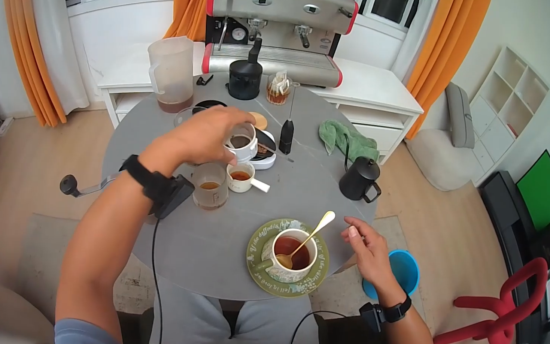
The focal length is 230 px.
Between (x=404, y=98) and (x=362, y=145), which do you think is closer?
(x=362, y=145)

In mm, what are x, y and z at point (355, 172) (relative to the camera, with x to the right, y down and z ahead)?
(200, 3, 549)

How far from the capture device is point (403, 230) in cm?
128.3

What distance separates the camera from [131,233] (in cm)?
24.2

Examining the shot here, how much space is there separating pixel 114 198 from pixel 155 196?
0.177 ft

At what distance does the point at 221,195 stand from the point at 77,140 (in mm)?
1479

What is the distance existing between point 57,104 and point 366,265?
1.995 metres

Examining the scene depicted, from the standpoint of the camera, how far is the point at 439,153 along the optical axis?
1.507 m

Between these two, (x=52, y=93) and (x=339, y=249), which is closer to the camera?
(x=339, y=249)

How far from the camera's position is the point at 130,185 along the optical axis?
0.781ft

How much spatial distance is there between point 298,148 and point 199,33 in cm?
98.6

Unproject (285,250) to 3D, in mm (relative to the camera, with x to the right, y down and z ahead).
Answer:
(22, 149, 422)

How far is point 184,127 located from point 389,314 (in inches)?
18.81

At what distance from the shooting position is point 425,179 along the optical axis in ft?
5.190

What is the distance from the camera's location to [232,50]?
0.843 m

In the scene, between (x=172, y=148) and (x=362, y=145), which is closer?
(x=172, y=148)

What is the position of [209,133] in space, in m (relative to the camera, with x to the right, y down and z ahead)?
(-0.088, -0.052, 0.299)

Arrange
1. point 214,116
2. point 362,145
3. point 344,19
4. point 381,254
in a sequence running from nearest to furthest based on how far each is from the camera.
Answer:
point 214,116, point 381,254, point 362,145, point 344,19

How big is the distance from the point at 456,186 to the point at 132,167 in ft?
7.332

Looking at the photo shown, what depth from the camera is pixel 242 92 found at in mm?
713

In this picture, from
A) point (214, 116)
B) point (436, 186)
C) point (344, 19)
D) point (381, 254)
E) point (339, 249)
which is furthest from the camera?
point (436, 186)

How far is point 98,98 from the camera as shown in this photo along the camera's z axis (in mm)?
1277

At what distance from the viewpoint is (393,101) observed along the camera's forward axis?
1.180 metres
